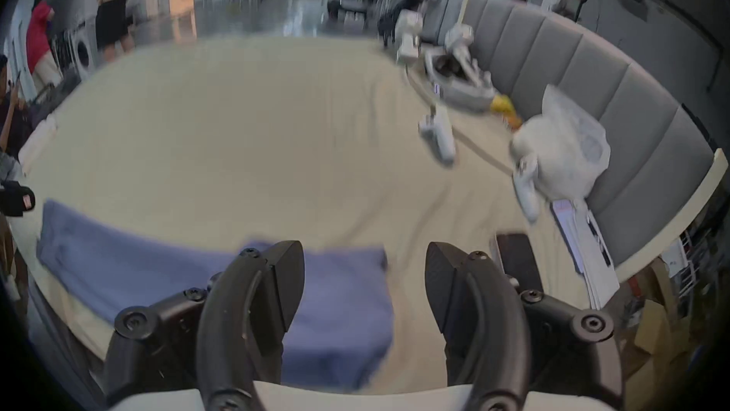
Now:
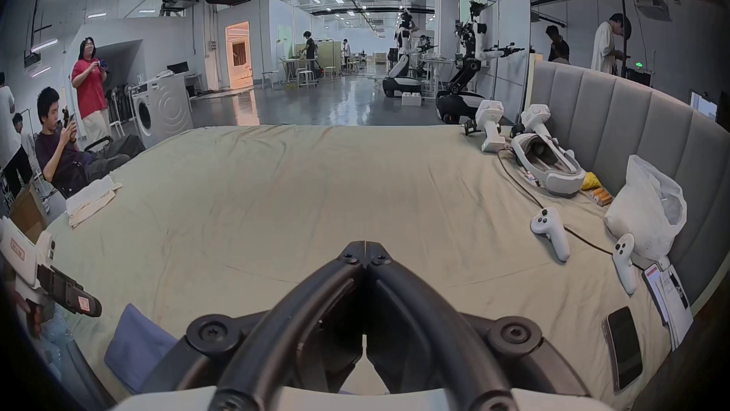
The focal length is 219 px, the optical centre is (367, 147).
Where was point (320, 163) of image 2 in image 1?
[230, 65]
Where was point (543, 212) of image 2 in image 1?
[432, 113]
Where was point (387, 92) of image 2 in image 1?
[331, 12]
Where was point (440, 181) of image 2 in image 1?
[338, 79]
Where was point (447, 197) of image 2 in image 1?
[338, 91]
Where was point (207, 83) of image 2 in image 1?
[146, 10]
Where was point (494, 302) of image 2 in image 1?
[355, 183]
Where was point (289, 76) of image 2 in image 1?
out of view
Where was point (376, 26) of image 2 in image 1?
out of view
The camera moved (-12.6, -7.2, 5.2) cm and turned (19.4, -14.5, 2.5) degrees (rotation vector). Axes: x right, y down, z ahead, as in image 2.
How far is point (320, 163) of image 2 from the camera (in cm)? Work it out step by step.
Match in image 1: (230, 65)
Lens distortion: too large to triangulate
Depth by eye ~ 65.7 cm
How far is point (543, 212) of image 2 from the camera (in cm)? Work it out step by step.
Match in image 1: (432, 113)
Lens distortion: too large to triangulate
Depth by eye ~ 35.7 cm
